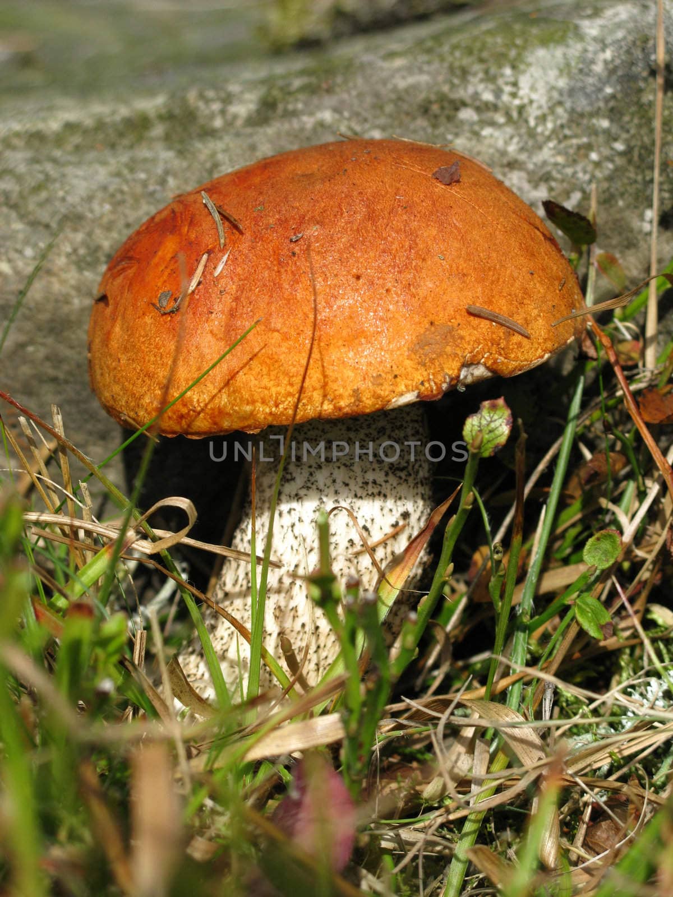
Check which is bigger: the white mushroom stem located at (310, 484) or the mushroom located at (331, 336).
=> The mushroom.
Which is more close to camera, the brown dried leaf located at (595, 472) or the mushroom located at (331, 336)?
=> The mushroom.
